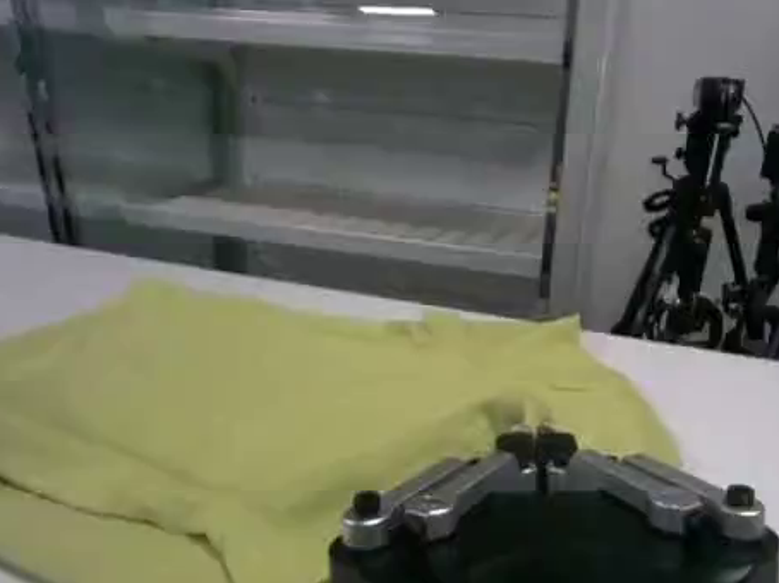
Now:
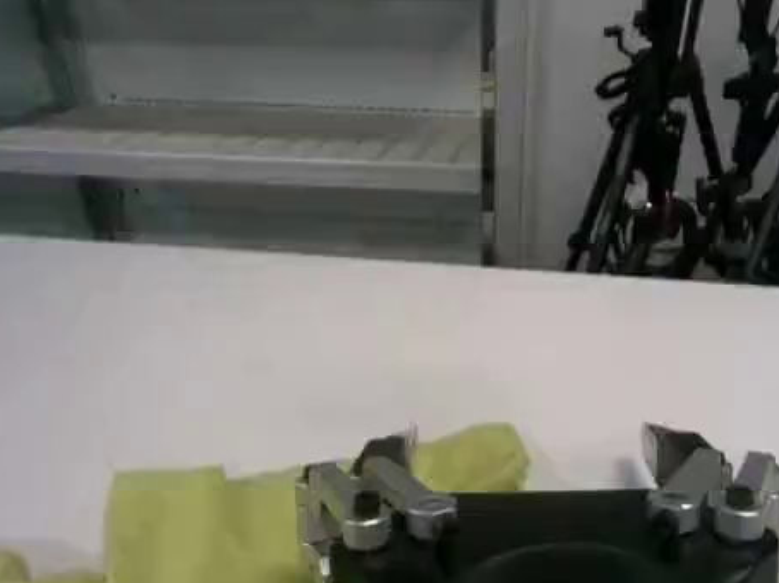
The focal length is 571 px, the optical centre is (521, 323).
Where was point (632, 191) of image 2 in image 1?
[667, 288]
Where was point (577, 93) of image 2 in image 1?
[626, 205]
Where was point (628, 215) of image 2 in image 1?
[663, 308]
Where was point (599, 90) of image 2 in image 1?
[647, 203]
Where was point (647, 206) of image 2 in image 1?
[677, 302]
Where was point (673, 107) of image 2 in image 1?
[703, 223]
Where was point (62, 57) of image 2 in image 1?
[224, 147]
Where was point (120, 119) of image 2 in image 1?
[260, 196]
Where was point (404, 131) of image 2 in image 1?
[481, 224]
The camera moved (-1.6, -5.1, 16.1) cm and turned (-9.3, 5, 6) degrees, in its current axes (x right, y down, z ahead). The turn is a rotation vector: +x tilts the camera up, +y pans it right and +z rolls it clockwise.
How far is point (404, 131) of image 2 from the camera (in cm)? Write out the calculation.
Same point in image 1: (481, 224)
Lens distortion: small
Without the rotation = (481, 224) rotated by (9.3, -5, -6) degrees = (412, 131)
Disparity in x = 412 - 404 = 8 px, too small to triangulate
Estimated depth ≈ 100.2 cm
